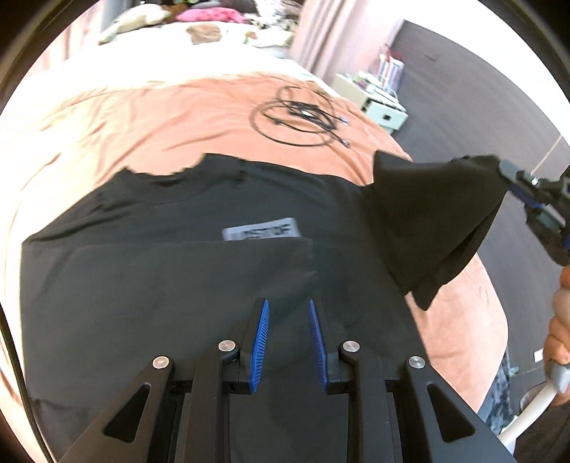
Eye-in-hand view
Camera-to-orange bedspread at pixel <149, 118> range? Report lengths in cm. Just the number. It may not be in the frame, in which case answer "NOT_FOUND".

35.8

Figure out whether the point at <342, 215> or the point at <222, 305> is nearer the camera.

point at <222, 305>

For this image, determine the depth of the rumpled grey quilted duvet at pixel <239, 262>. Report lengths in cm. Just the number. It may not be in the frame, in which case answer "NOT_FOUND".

NOT_FOUND

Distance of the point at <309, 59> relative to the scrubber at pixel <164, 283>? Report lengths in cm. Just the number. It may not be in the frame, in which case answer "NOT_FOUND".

NOT_FOUND

Find a grey label and give the pixel. It may not be in the frame, in which case answer "NOT_FOUND".

<264, 229>

Depth estimate for the point at <352, 171>, please. Report lengths in cm. Just the number.

43.6

Locate a black garment and estimate the distance from the camera (cm). It may not be in the frame, in which case answer "NOT_FOUND".

<171, 270>, 23.0 cm

